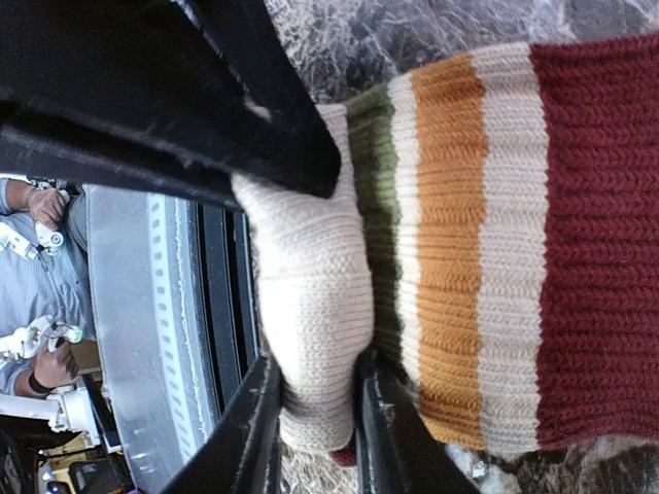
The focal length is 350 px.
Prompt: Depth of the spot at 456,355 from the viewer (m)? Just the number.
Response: 0.064

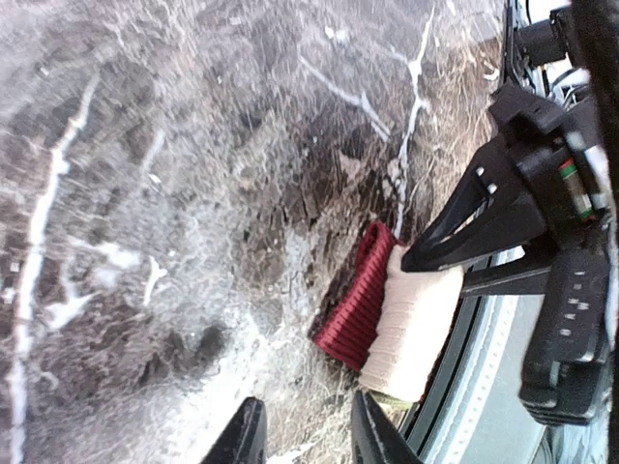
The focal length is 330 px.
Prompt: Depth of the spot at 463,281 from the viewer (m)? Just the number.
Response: 0.153

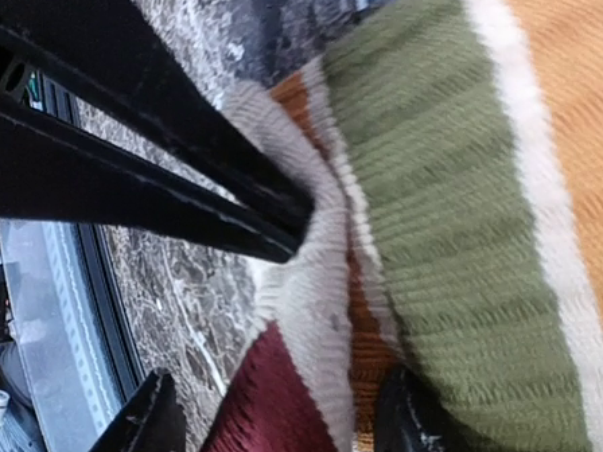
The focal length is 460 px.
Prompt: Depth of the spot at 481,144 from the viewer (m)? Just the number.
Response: 0.069

